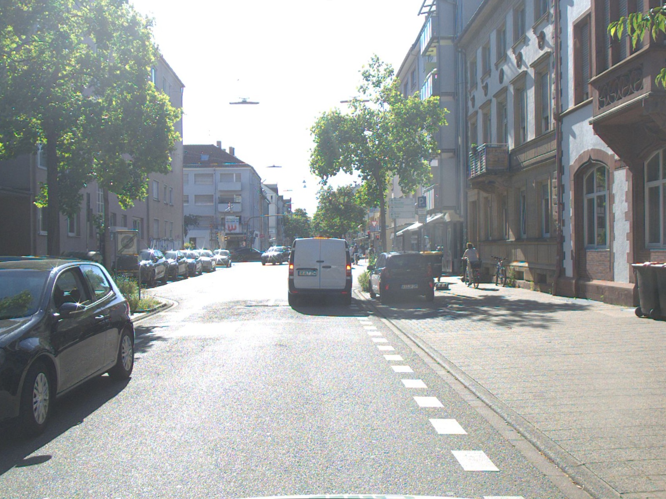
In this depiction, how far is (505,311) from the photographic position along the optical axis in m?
16.2

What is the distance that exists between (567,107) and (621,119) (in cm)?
484

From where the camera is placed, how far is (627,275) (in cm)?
1630

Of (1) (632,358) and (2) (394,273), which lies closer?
(1) (632,358)

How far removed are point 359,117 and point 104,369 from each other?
60.6ft

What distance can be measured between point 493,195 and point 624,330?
16494 millimetres

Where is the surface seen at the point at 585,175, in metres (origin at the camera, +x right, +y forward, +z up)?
(7.18, 19.20, 2.00)

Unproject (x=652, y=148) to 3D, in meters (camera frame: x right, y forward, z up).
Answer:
(7.18, 15.18, 2.16)

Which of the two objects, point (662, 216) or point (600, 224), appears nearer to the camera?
point (662, 216)

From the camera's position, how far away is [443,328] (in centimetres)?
1350

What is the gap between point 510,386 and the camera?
7.64m

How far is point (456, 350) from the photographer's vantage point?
34.5 ft

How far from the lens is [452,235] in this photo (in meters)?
36.4

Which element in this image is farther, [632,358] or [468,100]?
[468,100]

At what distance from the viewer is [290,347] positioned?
36.2ft

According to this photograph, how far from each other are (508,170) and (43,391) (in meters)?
21.9

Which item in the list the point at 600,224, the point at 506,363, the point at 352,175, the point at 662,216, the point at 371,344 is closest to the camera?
the point at 506,363

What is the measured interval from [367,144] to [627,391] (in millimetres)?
18970

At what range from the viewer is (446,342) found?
1132cm

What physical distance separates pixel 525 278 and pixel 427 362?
49.3ft

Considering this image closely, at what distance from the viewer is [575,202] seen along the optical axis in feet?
63.6

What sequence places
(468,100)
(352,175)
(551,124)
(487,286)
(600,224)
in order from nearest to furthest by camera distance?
(600,224) < (551,124) < (487,286) < (352,175) < (468,100)

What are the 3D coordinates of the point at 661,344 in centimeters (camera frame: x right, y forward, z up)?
(495, 1018, -136)
